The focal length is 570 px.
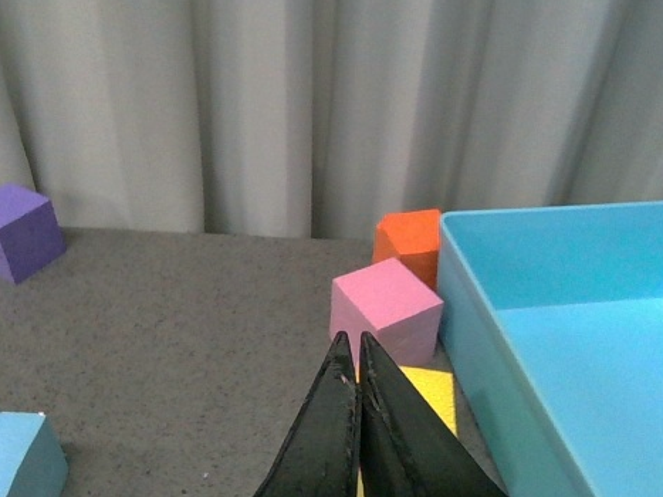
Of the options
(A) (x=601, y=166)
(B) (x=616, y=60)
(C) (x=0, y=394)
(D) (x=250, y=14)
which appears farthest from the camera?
(A) (x=601, y=166)

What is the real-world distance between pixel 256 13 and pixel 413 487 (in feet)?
1.46

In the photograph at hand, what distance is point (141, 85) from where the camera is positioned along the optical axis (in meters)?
0.47

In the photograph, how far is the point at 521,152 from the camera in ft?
1.82

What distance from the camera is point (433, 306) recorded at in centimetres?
40.2

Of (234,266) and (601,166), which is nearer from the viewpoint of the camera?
(234,266)

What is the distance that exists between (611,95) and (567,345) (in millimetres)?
267

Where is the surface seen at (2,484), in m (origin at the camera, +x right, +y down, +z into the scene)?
(-0.166, 0.119, 0.278)

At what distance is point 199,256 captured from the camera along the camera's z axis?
1.777ft

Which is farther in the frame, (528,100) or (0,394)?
(528,100)

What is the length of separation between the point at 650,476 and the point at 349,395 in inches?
14.73

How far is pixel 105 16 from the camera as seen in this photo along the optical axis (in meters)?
0.44

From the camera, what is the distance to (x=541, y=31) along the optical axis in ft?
1.60

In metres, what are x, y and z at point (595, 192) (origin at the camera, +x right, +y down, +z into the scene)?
(0.282, -0.061, 0.621)

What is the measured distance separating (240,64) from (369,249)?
21.7cm

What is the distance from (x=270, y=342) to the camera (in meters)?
0.45

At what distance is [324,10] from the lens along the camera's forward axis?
0.49 meters

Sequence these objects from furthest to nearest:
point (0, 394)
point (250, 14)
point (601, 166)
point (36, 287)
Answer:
point (601, 166)
point (36, 287)
point (250, 14)
point (0, 394)

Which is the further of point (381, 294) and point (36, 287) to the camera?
point (36, 287)

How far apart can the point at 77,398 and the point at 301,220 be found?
27.3 centimetres

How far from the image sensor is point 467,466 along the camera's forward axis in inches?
2.78

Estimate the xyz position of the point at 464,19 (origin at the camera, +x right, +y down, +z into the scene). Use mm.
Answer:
(121, -209, 513)

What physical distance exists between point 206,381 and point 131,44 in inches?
11.02
